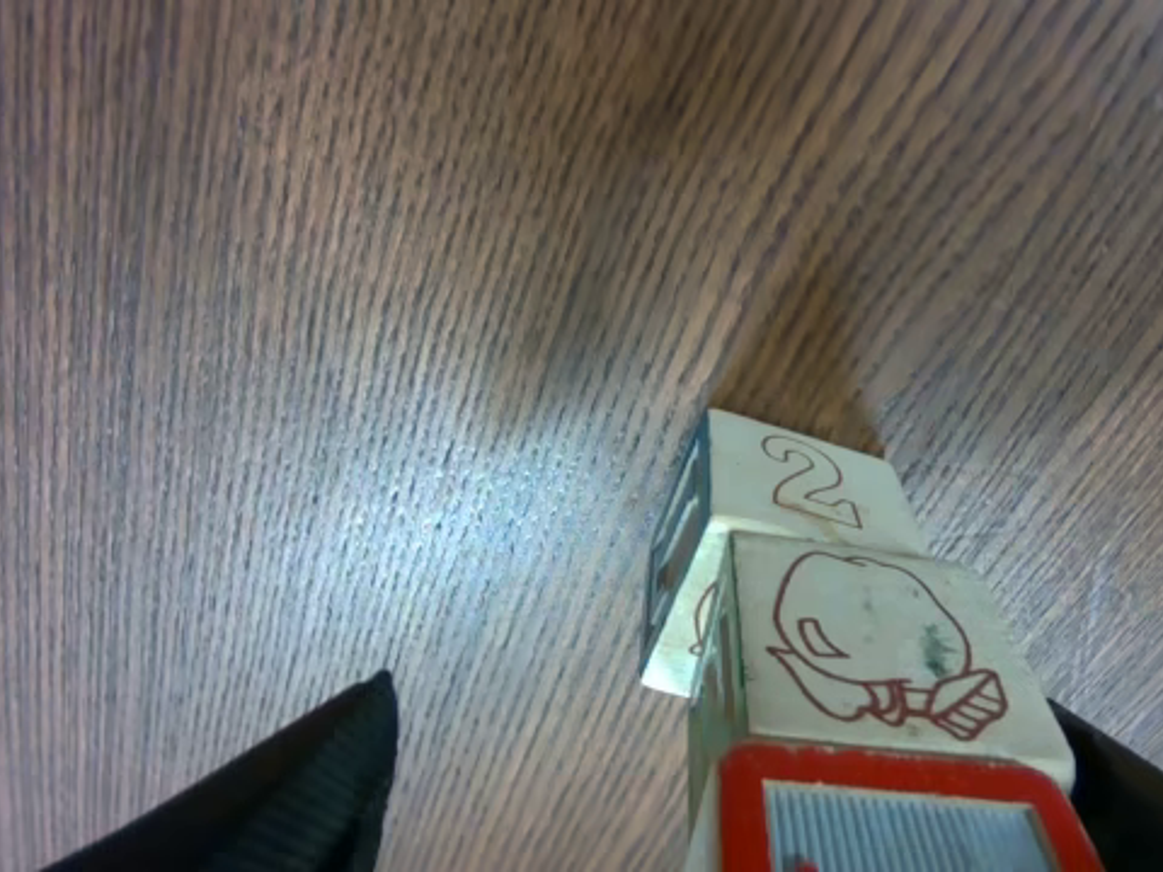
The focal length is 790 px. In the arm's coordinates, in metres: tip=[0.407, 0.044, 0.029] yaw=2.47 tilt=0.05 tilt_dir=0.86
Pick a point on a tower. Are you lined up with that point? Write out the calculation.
Tower: pixel (861, 633)
Where the gripper would land: (694, 678)
Offset right in the image ~ 0.017 m
Offset up in the image ~ 0.021 m
Image right, in the arm's axes = (cos(yaw), sin(yaw)) = (cos(2.47), sin(2.47)) = (-0.783, 0.622)
Image up, in the arm's axes = (-sin(yaw), cos(yaw)) = (-0.622, -0.783)
Move = offset right * image right + offset up * image up = 0.017 * (-0.783, 0.622) + 0.021 * (-0.622, -0.783) = (-0.026, -0.006) m
Target = tip + move = (0.407, 0.044) + (-0.026, -0.006) = (0.381, 0.038) m
Distance to move = sqrt((-0.026)**2 + (-0.006)**2) = 0.027 m
Lined up (within 0.02 m)? 0.027 >= 0.02, so no
